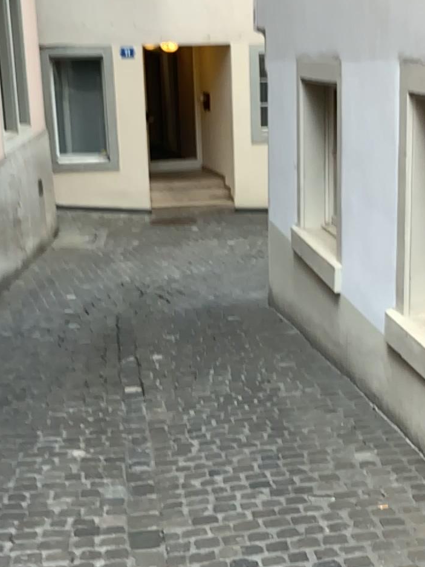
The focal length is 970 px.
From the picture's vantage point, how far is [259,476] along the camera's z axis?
3981mm

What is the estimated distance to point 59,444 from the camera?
451cm

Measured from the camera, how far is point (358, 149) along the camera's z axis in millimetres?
4755

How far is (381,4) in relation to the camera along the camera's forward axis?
4.45m

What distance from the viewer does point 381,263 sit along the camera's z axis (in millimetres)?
4507
